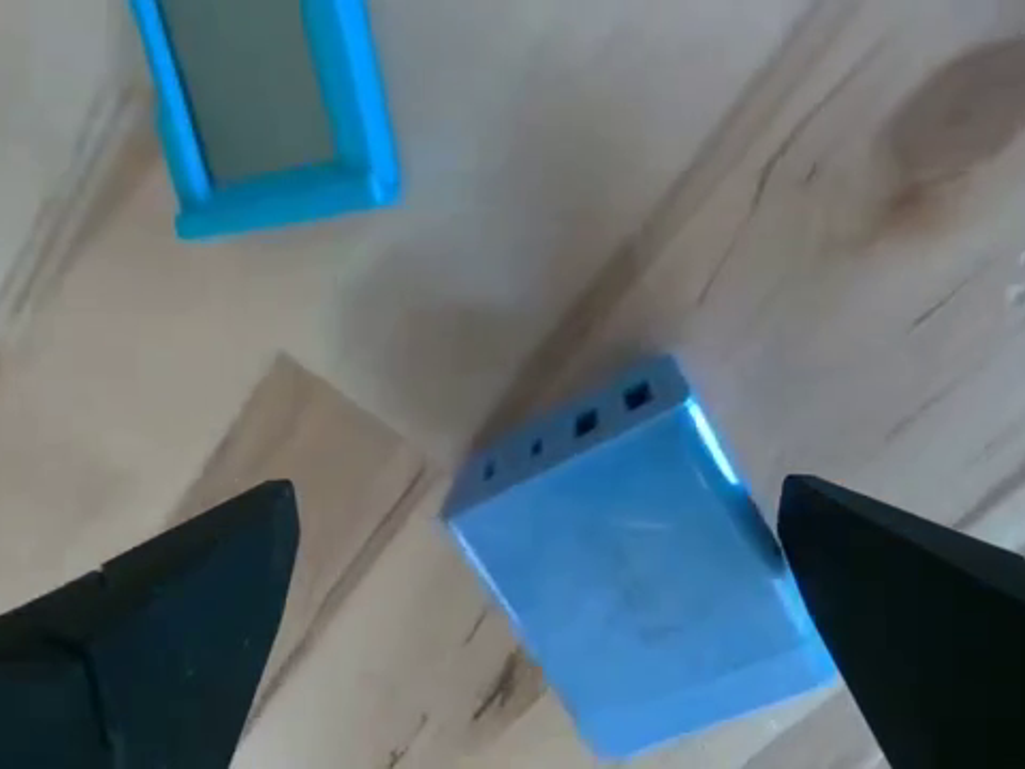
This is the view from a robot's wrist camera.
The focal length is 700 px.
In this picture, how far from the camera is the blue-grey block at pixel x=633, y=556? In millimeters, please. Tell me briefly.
Roughly 109 millimeters.
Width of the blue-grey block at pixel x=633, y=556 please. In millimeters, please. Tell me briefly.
43 millimeters
